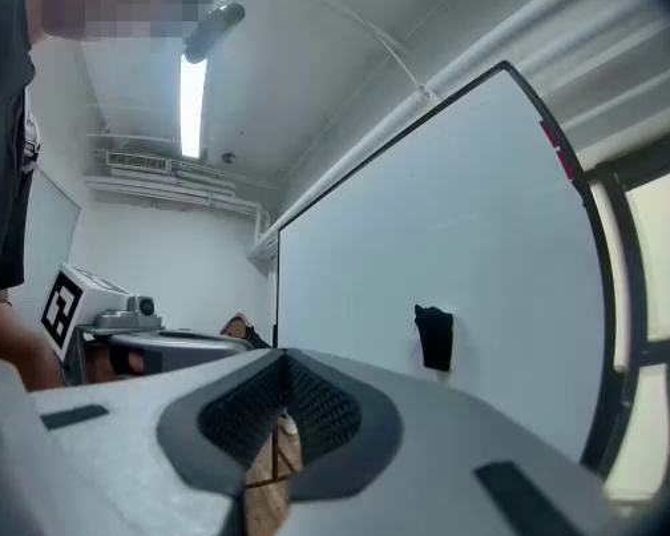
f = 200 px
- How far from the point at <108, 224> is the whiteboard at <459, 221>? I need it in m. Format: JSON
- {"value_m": 4.49}
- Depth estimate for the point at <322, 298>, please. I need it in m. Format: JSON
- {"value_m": 0.85}
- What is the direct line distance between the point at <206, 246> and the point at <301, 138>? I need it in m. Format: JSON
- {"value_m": 2.50}
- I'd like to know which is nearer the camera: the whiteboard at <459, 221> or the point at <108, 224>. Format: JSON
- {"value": "whiteboard at <459, 221>"}
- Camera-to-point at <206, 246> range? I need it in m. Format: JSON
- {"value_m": 3.17}
